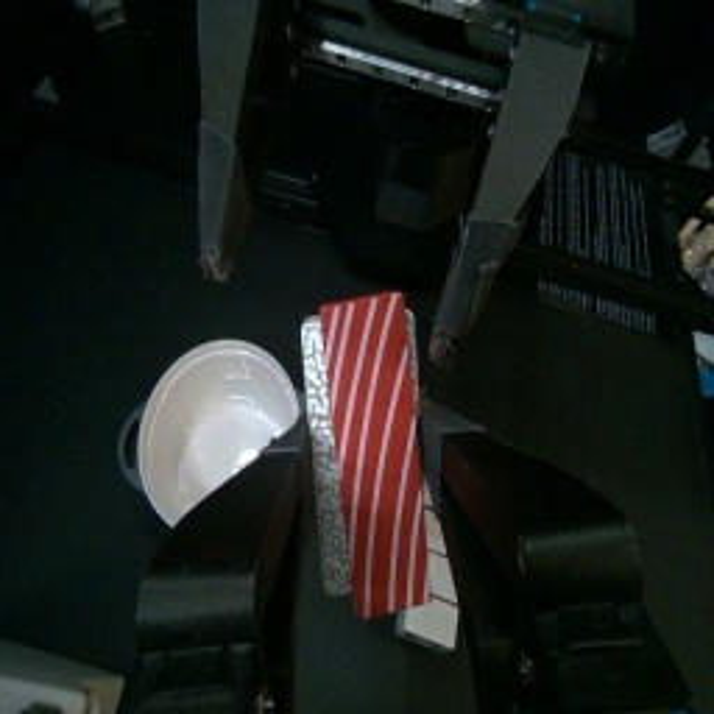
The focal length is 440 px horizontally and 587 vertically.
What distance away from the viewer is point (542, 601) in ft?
0.235

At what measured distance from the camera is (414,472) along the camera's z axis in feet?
0.417

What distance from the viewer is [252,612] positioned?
0.228 feet

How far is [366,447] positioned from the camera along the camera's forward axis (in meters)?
0.127

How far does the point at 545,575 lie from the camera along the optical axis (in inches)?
2.82

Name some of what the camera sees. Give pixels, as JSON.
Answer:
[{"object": "salmon sushi", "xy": [372, 447]}]

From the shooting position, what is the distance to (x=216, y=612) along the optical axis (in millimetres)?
69

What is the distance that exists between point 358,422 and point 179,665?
0.225 feet

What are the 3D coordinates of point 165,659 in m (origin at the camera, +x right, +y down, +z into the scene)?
(-0.031, 0.036, 0.069)

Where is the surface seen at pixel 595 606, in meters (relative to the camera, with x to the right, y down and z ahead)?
(0.040, 0.031, 0.072)

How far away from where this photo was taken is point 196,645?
0.069 m

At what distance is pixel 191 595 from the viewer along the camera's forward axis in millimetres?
70
